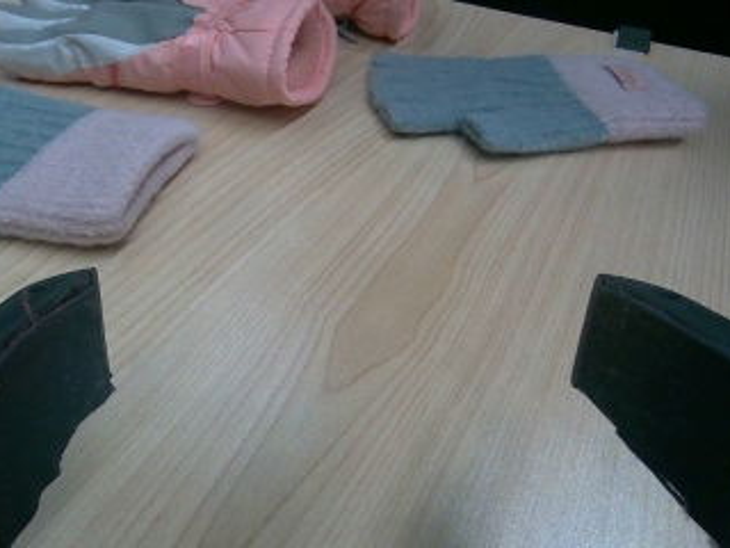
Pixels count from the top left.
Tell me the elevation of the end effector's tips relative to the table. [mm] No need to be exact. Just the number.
38
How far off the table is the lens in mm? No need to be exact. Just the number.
123
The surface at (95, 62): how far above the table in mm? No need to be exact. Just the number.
19
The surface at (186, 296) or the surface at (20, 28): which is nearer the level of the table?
surface at (186, 296)
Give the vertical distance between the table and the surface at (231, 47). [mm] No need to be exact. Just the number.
36
